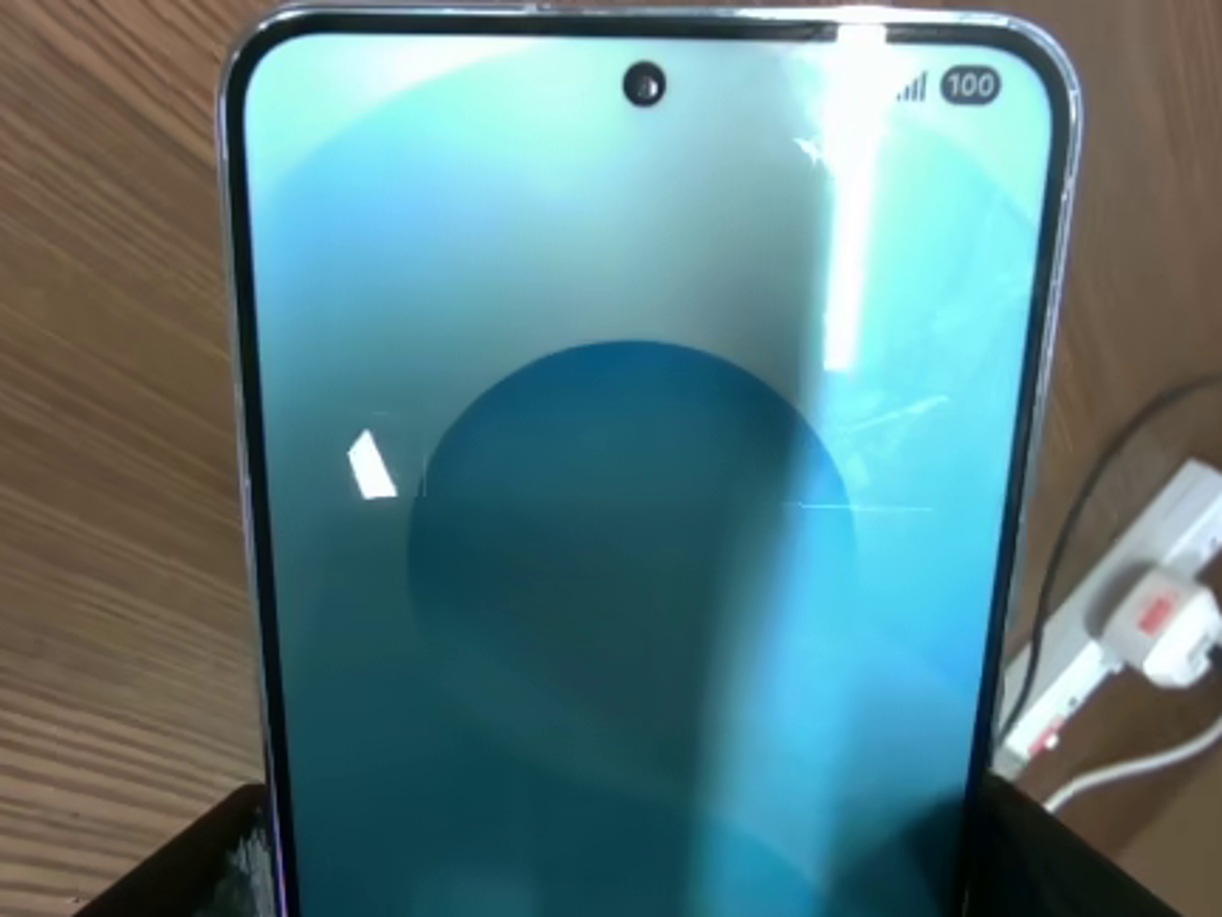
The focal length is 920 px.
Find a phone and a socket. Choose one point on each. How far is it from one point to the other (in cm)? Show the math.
Phone: pixel (650, 244), depth ≈ 7.5 cm
Socket: pixel (1200, 506), depth ≈ 44.3 cm
Difference in the image plane ≈ 28.0 cm
Depth difference = 44.3 - 7.5 = 36.8 cm
Straight-line distance = √(difference in the image plane² + depth difference²) = √(28.0² + 36.8²) = 46.2 cm
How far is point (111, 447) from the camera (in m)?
0.19
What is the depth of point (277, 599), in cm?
8.2
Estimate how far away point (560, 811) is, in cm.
8.8
